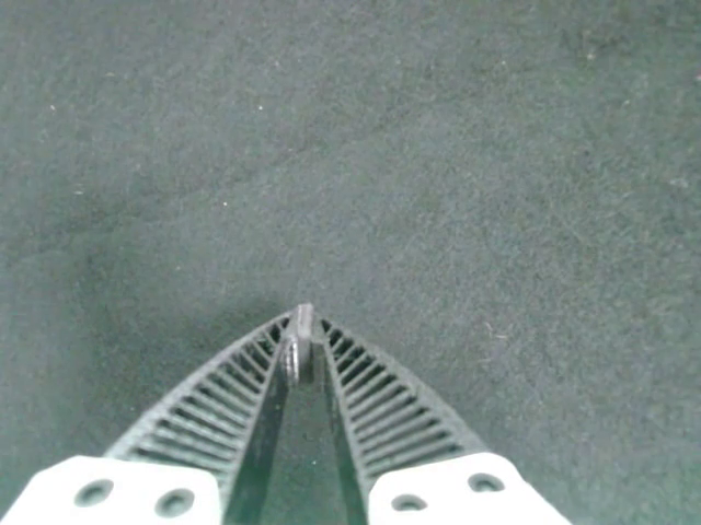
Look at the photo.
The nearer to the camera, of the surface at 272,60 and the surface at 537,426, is the surface at 537,426.
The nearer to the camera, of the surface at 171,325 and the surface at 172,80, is the surface at 171,325.
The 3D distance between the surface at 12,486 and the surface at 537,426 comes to 6 inches.
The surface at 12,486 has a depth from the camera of 6 inches.
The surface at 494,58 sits 6 inches from the camera.
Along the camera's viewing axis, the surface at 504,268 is 5 inches out.
